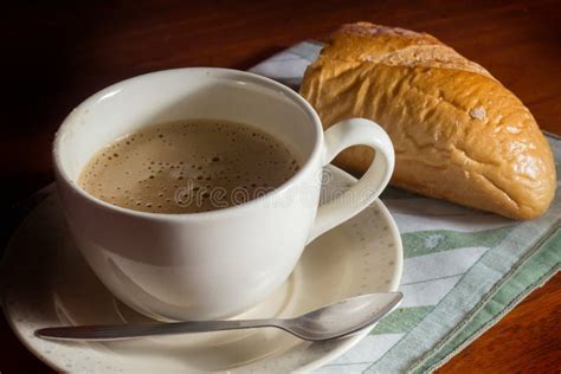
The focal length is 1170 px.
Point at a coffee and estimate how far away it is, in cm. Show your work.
Pixel: (188, 167)
Endpoints: (79, 179), (295, 158)
Size in pixels = √((295 - 79)² + (179 - 158)²) = 217 px
Real size ≈ 7.7 cm
Depth = focal length × real size / size in pixels = 1170 × 7.7 / 217 = 41.5 cm
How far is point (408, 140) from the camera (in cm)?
48.2
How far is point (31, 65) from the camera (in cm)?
59.8
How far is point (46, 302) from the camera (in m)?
0.391
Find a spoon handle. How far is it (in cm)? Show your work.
Pixel: (144, 329)
Endpoints: (36, 334), (275, 322)
Size in pixels = √((275 - 36)² + (334 - 322)²) = 239 px
Real size ≈ 7.7 cm
Depth = focal length × real size / size in pixels = 1170 × 7.7 / 239 = 37.7 cm
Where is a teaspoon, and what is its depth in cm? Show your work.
Pixel: (298, 328)
Endpoints: (39, 335), (398, 303)
Size in pixels = √((398 - 39)² + (335 - 303)²) = 360 px
Real size ≈ 11.6 cm
Depth = focal length × real size / size in pixels = 1170 × 11.6 / 360 = 37.7 cm
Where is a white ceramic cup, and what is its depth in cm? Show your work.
Pixel: (219, 236)
Endpoints: (68, 221), (392, 160)
Size in pixels = √((392 - 68)² + (221 - 160)²) = 330 px
Real size ≈ 10.7 cm
Depth = focal length × real size / size in pixels = 1170 × 10.7 / 330 = 37.9 cm
